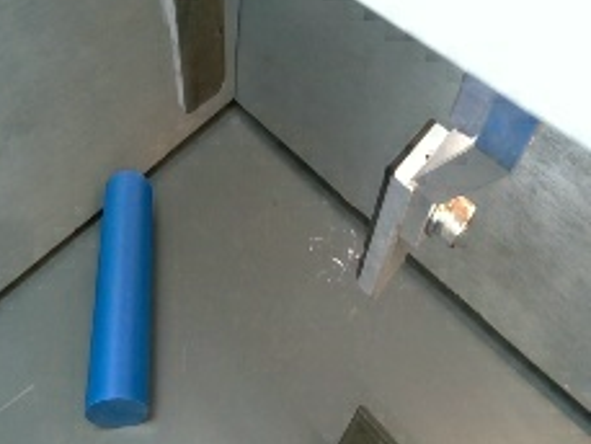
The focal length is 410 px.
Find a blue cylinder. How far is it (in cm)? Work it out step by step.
Position in the image: (120, 370)
Edges: (97, 298), (151, 300)
Size in pixels = sqrt((151 - 97)^2 + (300 - 298)^2) = 54 px
Real size: about 3.7 cm
Depth = focal length * real size / size in pixels = 410 * 3.7 / 54 = 28.1 cm
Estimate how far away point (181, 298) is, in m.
0.328
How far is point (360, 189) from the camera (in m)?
0.357
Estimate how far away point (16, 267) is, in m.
0.328
